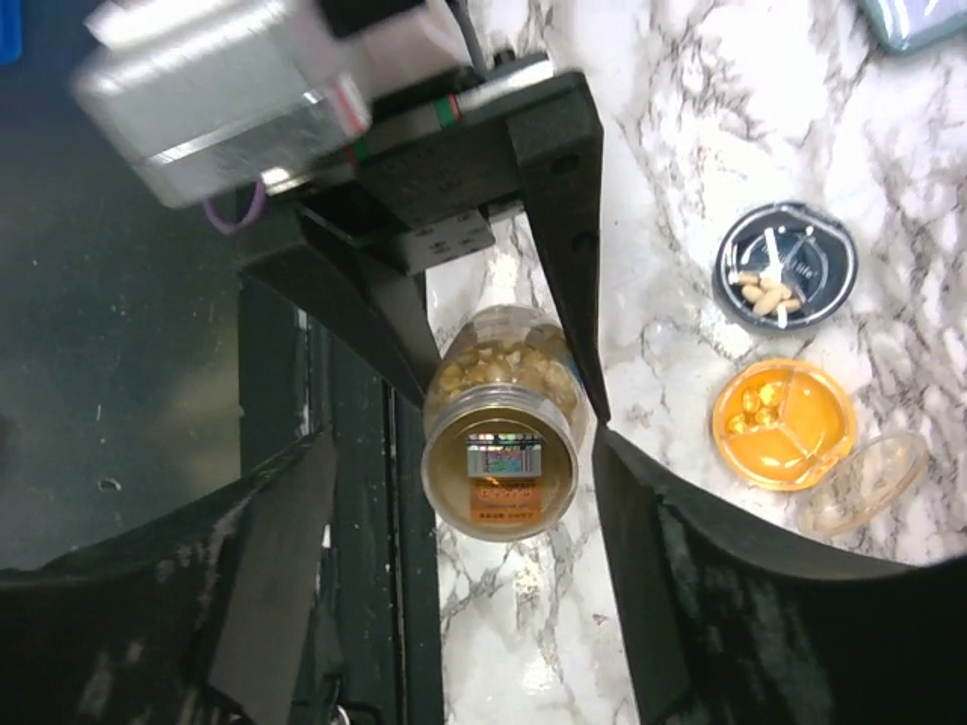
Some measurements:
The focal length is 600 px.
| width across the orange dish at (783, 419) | 73mm |
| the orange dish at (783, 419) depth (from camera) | 344mm |
